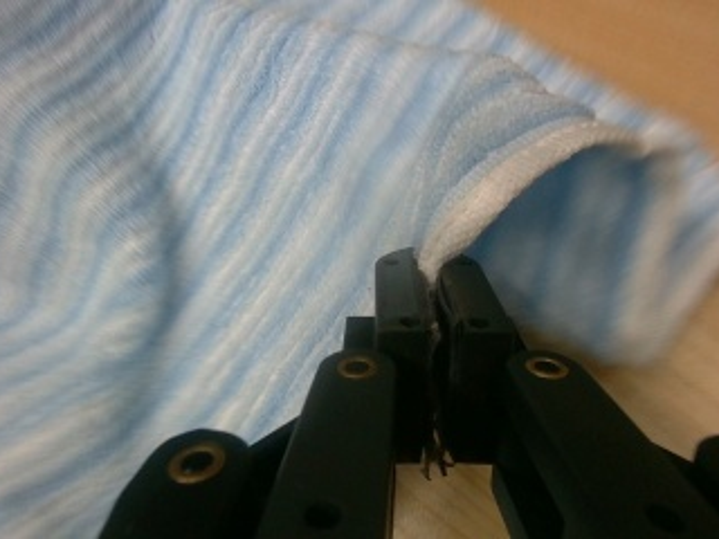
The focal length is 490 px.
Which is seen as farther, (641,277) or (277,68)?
(277,68)

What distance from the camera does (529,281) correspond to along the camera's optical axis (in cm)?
12.7

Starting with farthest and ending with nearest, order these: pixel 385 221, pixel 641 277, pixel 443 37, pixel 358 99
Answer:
pixel 443 37 > pixel 358 99 > pixel 385 221 > pixel 641 277

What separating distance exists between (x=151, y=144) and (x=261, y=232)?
63 millimetres

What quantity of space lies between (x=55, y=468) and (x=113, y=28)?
0.558 feet

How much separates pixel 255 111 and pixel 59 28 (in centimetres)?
10.5

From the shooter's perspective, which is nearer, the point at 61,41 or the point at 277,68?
the point at 277,68

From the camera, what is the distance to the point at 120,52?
0.202 m

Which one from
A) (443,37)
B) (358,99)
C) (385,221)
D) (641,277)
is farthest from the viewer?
(443,37)

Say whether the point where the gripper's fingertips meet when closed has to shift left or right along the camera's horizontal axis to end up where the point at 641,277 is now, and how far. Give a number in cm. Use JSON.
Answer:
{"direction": "right", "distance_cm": 5.6}

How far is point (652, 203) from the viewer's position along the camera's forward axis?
122 mm

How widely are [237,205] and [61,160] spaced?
76 mm

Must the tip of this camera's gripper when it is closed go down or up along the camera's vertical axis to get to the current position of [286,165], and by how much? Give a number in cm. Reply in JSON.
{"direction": "up", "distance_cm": 4.3}

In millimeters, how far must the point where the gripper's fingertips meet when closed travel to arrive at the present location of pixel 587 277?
46

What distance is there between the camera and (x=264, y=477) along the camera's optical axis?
0.204 feet

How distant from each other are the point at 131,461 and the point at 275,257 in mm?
72

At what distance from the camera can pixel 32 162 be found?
0.191 meters

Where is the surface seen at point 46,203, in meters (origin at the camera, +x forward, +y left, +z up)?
(0.186, 0.118, 0.025)

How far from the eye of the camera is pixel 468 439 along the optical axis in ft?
0.255

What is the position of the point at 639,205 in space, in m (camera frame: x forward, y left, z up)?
(0.122, -0.072, 0.016)

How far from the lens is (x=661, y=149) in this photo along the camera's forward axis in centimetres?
13.4

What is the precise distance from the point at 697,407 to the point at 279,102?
161mm

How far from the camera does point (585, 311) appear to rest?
119 millimetres

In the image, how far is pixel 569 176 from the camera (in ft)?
0.427

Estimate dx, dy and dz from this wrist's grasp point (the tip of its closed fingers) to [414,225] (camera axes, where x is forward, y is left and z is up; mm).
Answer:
(14, -2, 18)

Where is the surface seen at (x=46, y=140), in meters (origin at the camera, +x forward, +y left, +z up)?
(0.192, 0.121, 0.050)

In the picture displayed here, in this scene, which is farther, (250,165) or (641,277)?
(250,165)
